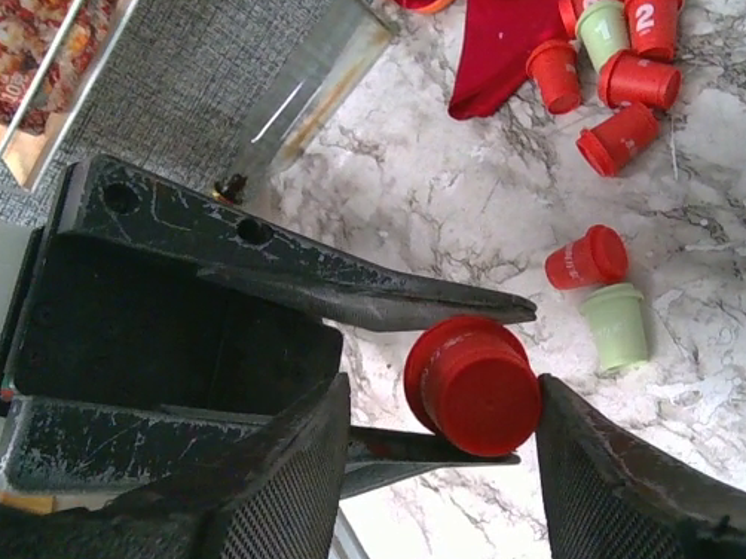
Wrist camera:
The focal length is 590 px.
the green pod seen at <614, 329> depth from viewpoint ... 12.4 inches.
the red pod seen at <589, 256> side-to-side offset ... Right by 3.3 inches.
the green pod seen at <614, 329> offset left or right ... Right by 3.7 inches.
